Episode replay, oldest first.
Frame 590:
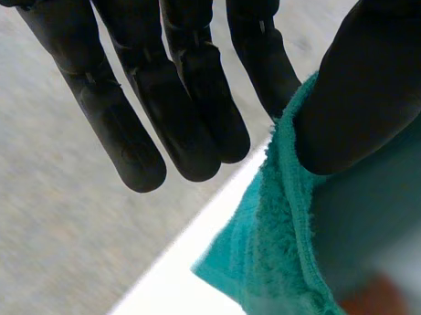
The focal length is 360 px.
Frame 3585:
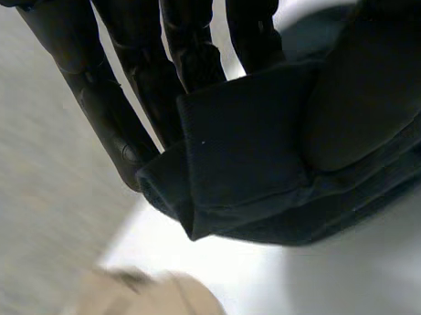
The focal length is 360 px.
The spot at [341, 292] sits 217 mm from the camera.
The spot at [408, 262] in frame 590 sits 206 mm from the camera.
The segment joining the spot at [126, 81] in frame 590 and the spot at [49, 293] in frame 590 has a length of 359 mm.
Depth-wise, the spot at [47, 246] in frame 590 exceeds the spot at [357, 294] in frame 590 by 357 mm.
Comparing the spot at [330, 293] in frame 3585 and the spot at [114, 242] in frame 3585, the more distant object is the spot at [114, 242] in frame 3585.
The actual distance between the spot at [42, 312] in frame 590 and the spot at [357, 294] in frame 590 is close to 529 mm.
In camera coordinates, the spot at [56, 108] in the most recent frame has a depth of 601 mm.
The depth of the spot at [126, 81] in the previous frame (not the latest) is 594 mm.
